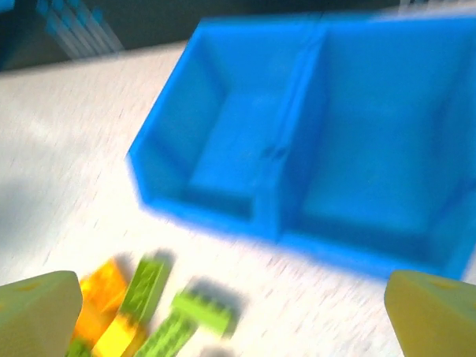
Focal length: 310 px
**Question:** Based on the photo, which is closer to the gripper's fingertips: the orange lego at x=104, y=288 or the green brick at x=204, y=310?
**Answer:** the green brick

**Question:** left or right: which way must the lime green lego at x=150, y=278 be moved to line up with the gripper?
**Answer:** right

**Question:** Would moving the gripper ahead by 80 millimetres leave its fingertips short of the lime green lego at x=150, y=278?
**Answer:** yes

